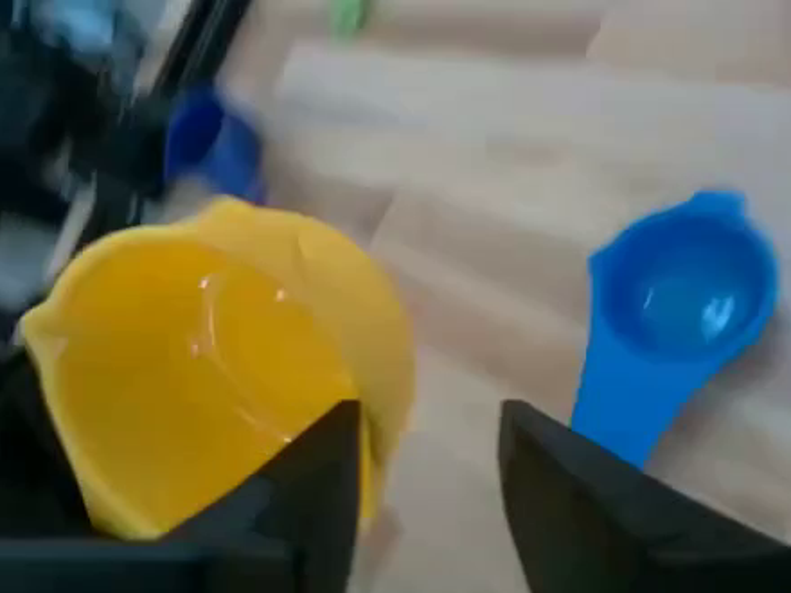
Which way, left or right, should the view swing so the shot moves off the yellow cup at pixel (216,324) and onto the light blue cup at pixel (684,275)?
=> right
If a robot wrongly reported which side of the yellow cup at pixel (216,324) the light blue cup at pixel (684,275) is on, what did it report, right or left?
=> left
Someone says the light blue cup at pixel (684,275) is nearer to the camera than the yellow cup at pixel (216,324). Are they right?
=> no
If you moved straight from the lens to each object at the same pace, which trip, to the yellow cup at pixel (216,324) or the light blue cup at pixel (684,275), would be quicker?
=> the yellow cup
